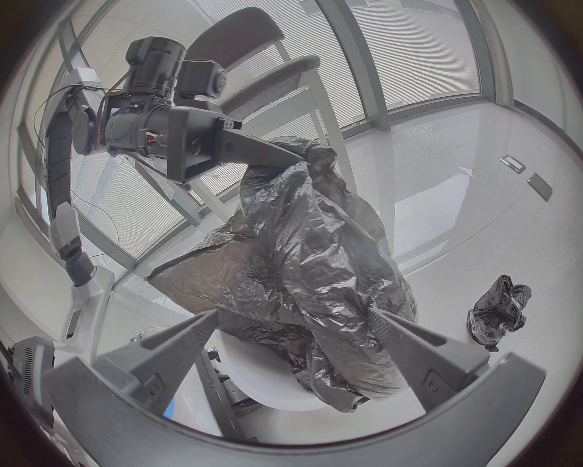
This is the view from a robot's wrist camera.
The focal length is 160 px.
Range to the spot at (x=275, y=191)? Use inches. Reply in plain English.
Depth: 4.3in.
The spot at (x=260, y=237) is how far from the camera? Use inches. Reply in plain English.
The spot at (x=260, y=237) sits about 4.5in away.
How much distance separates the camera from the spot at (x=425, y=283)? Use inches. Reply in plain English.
Its depth is about 11.2in.
